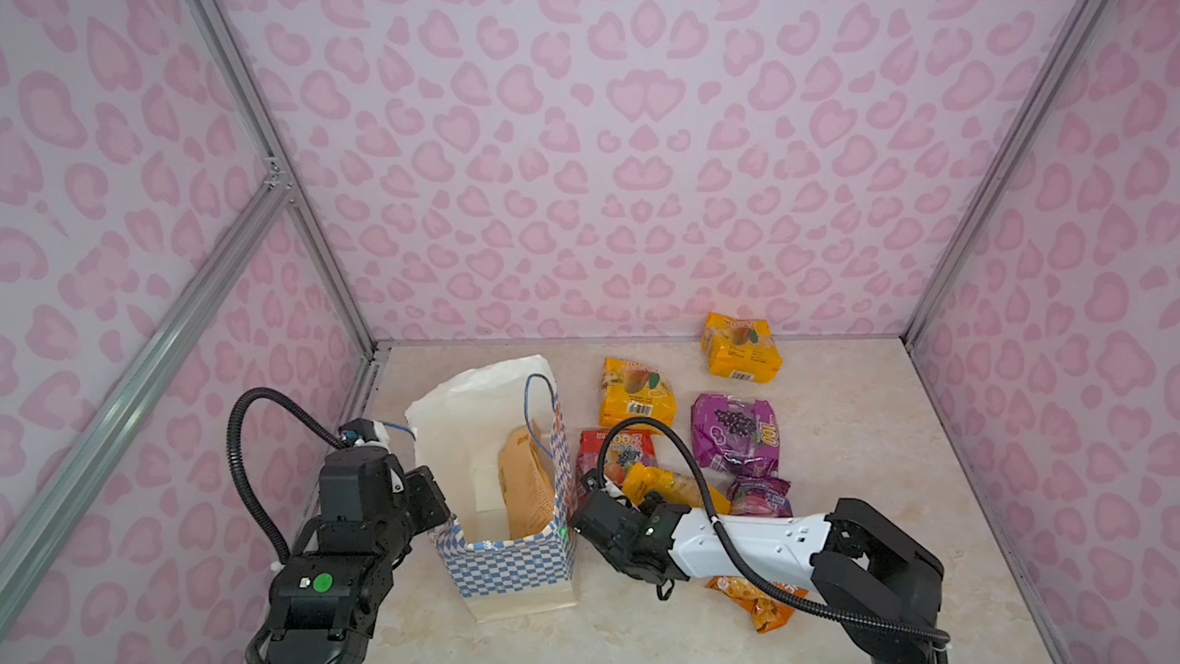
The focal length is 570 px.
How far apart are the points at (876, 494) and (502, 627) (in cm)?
67.2
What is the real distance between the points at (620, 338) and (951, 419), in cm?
69.6
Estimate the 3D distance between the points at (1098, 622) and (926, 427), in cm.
39.1
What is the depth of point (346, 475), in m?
0.507
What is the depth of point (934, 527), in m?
0.960
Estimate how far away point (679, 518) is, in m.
0.652
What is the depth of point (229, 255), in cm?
79.2
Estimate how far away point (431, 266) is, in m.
1.112
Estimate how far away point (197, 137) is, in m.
0.770
